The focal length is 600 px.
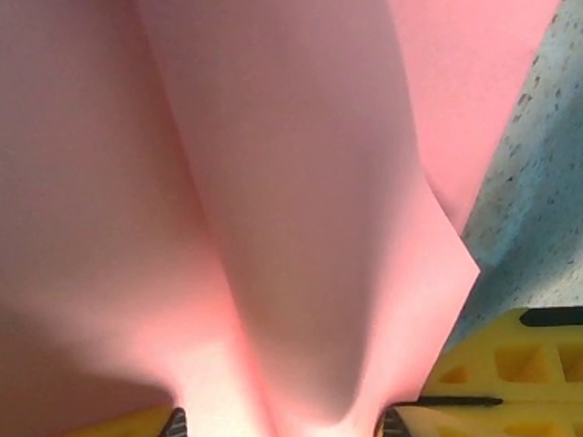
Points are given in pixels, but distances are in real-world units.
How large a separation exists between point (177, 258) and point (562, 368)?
0.10 meters

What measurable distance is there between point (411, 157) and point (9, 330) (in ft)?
0.20

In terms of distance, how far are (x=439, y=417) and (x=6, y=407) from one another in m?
0.06

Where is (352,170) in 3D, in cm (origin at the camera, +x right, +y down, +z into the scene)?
(0.8, -0.7, 8.4)

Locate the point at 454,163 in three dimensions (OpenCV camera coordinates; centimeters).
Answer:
(3.0, -1.0, 11.0)

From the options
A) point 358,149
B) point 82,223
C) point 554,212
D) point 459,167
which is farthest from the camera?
point 554,212

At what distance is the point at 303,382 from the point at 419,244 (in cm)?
3.2

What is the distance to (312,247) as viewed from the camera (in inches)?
3.33

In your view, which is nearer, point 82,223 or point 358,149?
point 82,223

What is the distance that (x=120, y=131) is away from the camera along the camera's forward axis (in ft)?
0.20

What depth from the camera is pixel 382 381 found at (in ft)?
0.36

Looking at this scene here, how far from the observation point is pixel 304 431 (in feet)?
0.34

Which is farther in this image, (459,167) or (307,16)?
(459,167)

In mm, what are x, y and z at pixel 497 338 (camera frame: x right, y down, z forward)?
(46, 27, 135)

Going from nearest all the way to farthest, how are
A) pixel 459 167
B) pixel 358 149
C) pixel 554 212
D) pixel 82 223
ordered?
pixel 82 223, pixel 358 149, pixel 459 167, pixel 554 212

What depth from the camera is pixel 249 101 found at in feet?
0.22

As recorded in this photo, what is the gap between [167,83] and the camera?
61 millimetres

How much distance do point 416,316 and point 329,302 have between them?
2.7cm

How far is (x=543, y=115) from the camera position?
129mm

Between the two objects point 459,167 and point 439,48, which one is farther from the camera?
point 459,167

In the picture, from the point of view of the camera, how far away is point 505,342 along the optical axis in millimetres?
134

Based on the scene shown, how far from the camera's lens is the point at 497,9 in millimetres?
94
